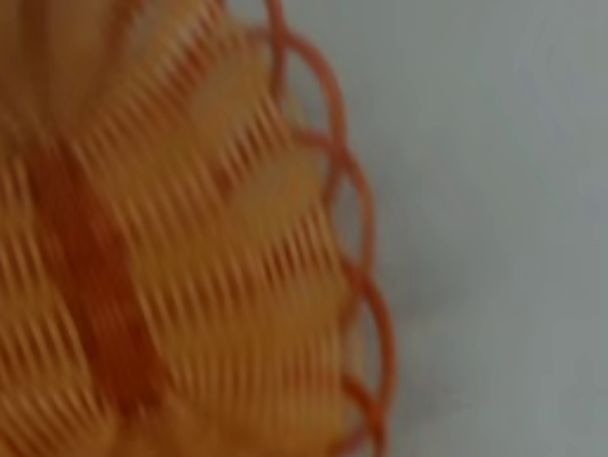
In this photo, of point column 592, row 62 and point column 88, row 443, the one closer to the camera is point column 88, row 443.
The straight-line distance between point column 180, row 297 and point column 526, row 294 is 9.3 cm.
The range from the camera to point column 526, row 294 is 38.7 cm.
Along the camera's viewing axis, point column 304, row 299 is 34.7 cm out.
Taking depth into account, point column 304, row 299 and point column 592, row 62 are 12.4 cm apart.
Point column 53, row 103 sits 37.3 cm from the camera.
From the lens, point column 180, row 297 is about 35.9 cm away.
